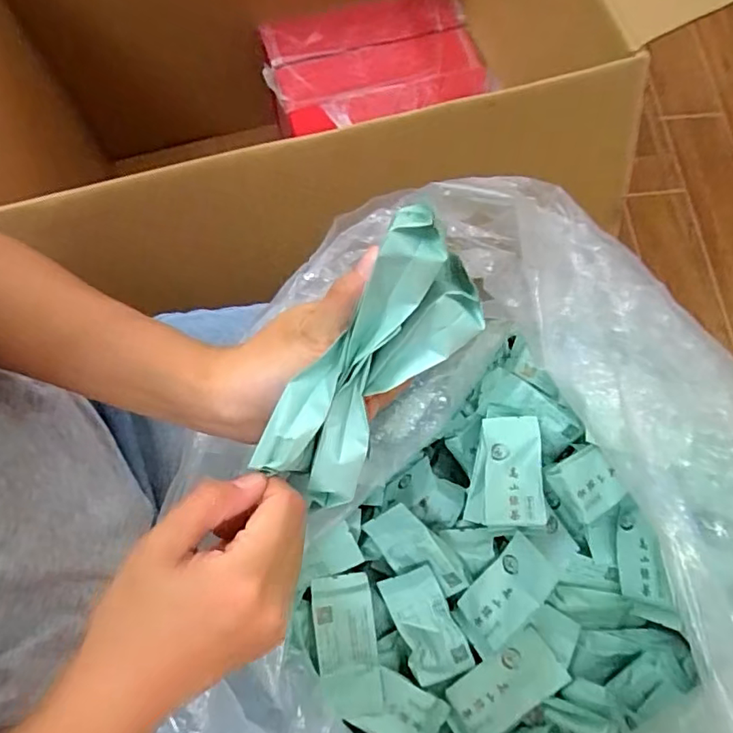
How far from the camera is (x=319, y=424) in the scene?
9.96 inches

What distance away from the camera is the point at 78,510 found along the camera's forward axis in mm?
358

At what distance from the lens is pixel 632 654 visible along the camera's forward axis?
51.2 centimetres

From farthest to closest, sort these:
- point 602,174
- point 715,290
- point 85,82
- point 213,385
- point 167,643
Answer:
point 715,290, point 85,82, point 602,174, point 213,385, point 167,643

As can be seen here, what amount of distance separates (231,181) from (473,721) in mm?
583

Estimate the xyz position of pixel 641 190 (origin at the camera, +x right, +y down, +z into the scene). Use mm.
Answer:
(613, -393, 1220)

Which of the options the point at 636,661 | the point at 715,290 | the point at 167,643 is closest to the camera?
the point at 167,643

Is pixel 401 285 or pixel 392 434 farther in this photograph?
pixel 392 434

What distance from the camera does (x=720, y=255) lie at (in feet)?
3.871

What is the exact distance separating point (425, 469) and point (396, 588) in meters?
0.122

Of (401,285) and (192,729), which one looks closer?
(401,285)

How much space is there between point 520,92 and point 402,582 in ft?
1.767

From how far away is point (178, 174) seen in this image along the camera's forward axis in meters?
0.572

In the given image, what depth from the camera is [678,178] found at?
1226 mm

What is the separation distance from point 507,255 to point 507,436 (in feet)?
0.599

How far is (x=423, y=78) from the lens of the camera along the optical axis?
3.255 ft

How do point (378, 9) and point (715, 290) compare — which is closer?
point (378, 9)

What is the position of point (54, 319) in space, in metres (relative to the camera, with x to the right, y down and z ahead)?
(-0.173, -0.026, 0.303)

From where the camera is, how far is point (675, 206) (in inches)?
47.55

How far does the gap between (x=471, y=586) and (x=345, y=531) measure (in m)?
0.135

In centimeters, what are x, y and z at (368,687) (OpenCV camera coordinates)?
(0.2, 29.6, 50.5)

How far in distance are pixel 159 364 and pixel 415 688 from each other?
0.408m

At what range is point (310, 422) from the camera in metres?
0.253
